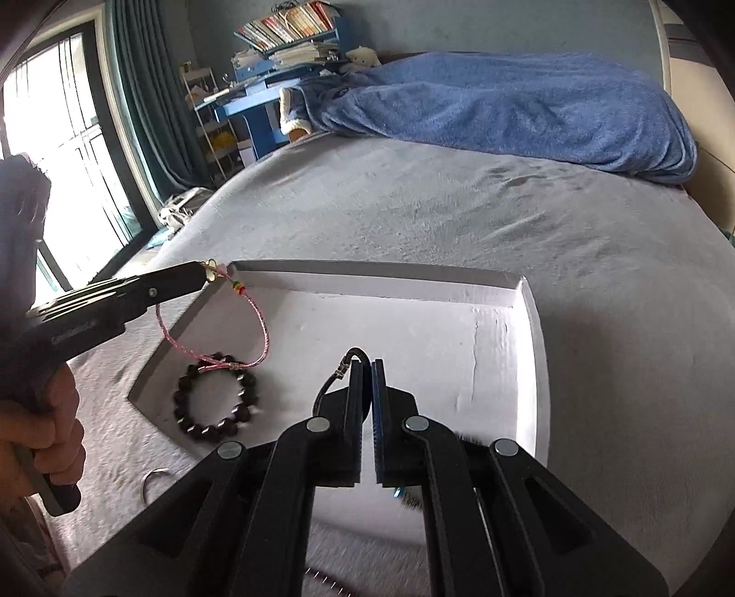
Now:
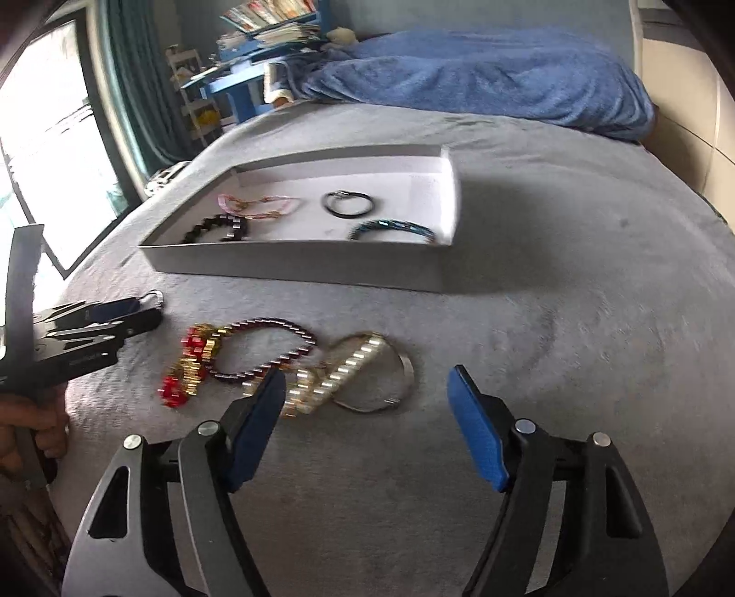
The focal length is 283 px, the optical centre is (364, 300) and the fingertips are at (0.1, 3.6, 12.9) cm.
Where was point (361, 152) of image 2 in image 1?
[403, 270]
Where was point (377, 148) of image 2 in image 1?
[425, 268]
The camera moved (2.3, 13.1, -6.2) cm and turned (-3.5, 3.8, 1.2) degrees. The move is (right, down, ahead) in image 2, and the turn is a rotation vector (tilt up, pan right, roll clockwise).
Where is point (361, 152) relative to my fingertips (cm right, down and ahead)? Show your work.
In image 1: (403, 270)
Lens distortion: too large to triangulate
Depth: about 29.3 cm
Right of the camera: about -0.3 cm
Down from the camera: about -17.0 cm
Offset = (right, down, depth) - fingertips = (-0.3, -17.0, 29.3) - (0.1, 3.6, 12.9) = (-0.4, -20.6, 16.4) cm
Between the fingers? no
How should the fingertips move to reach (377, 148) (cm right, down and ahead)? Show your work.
In image 1: (425, 268)
Lens distortion: too large to triangulate
Depth: about 28.6 cm
Right of the camera: about 1.5 cm
Down from the camera: about -17.2 cm
Offset = (right, down, depth) - fingertips = (1.5, -17.2, 28.6) - (0.1, 3.6, 12.9) = (1.4, -20.8, 15.7) cm
Between the fingers? no
